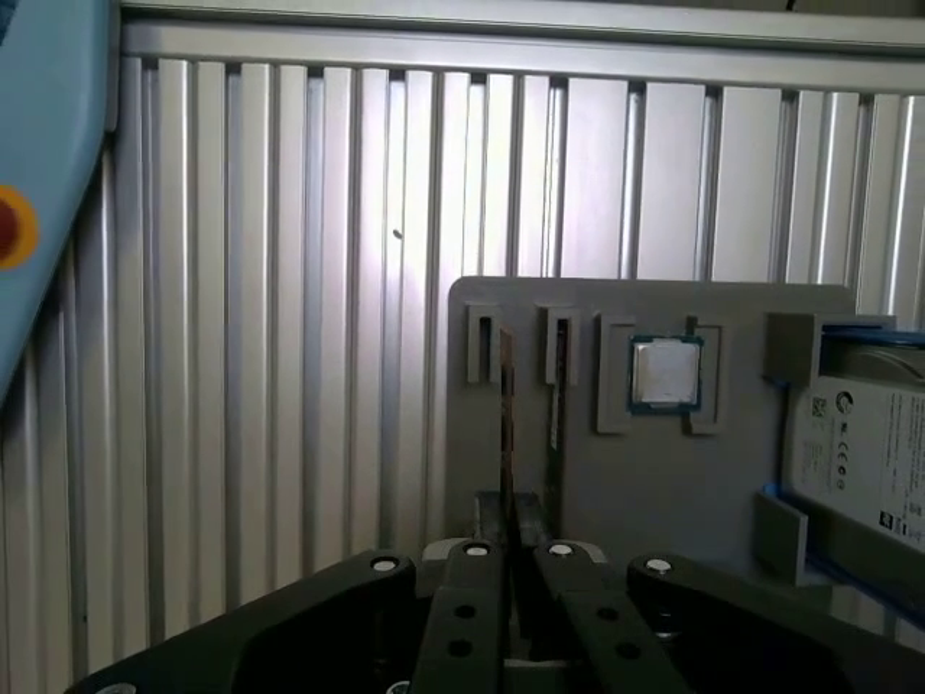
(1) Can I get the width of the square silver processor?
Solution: 3.2 centimeters
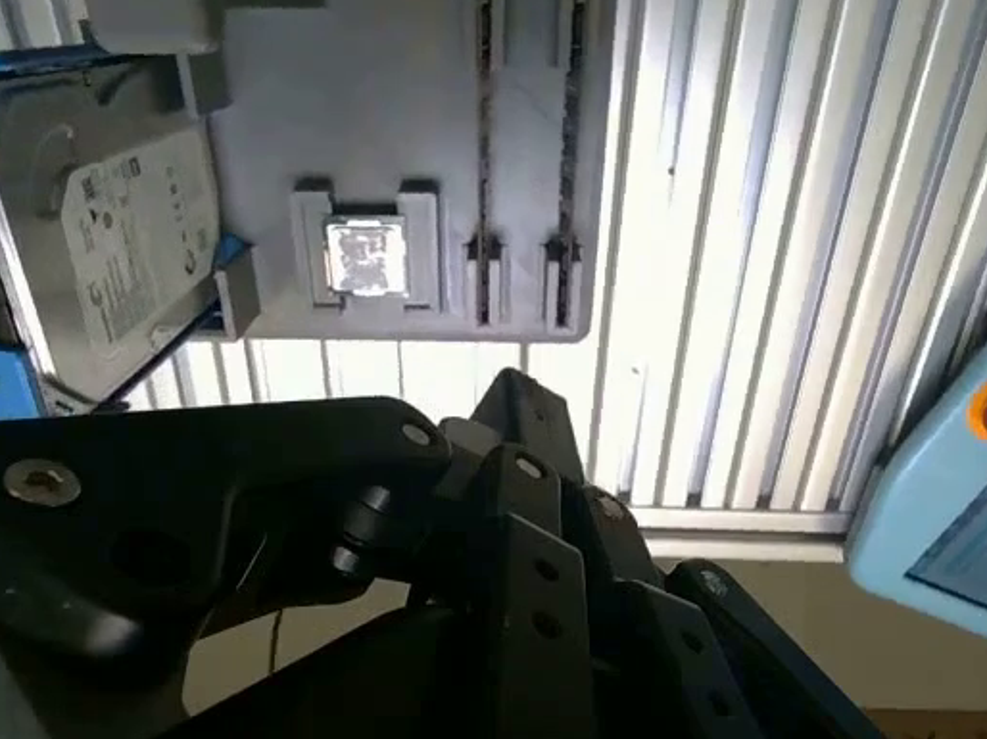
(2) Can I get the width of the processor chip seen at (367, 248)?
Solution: 3.6 centimeters
